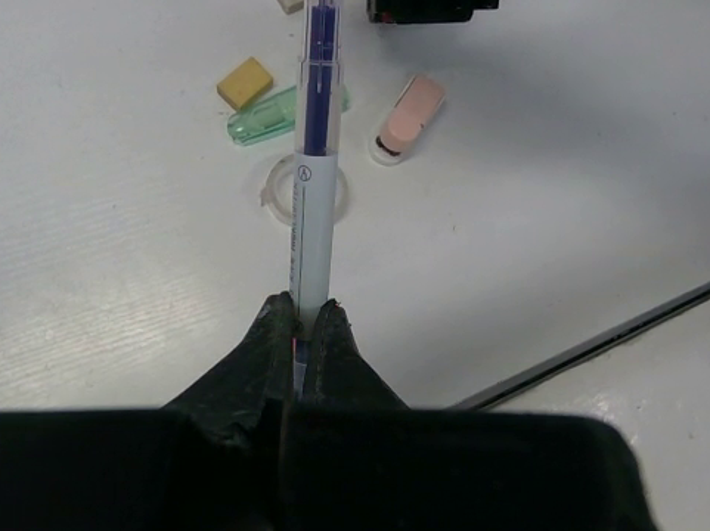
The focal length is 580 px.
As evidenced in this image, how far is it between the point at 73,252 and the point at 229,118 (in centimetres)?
13.2

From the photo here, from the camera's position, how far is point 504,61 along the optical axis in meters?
0.439

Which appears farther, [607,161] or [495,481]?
[607,161]

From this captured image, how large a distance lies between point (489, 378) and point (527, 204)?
0.421 feet

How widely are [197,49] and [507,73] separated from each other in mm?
228

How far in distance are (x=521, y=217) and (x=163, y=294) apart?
25.4 cm

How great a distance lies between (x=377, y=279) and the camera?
0.391 m

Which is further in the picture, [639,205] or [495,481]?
[639,205]

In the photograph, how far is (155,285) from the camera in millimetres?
359

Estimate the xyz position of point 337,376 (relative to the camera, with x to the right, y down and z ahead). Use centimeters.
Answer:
(-0.3, 1.8, 9.3)

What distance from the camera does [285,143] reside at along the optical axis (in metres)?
0.391

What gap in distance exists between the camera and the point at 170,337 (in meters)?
0.356

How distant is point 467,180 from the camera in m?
0.417

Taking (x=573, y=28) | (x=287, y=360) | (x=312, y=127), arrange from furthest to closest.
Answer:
(x=573, y=28) > (x=312, y=127) > (x=287, y=360)

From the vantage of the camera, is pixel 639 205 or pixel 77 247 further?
pixel 639 205

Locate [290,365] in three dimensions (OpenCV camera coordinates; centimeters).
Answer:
(-1.1, 1.7, 10.0)

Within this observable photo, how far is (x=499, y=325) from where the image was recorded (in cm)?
40.6

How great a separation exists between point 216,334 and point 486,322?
18.2 cm

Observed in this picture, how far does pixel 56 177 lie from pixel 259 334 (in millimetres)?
300

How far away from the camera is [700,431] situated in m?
0.425

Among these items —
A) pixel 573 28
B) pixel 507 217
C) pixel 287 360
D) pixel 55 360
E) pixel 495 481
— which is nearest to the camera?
pixel 495 481

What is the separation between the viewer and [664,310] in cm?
43.8

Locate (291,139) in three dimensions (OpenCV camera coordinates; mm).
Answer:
(-43, -86, 392)
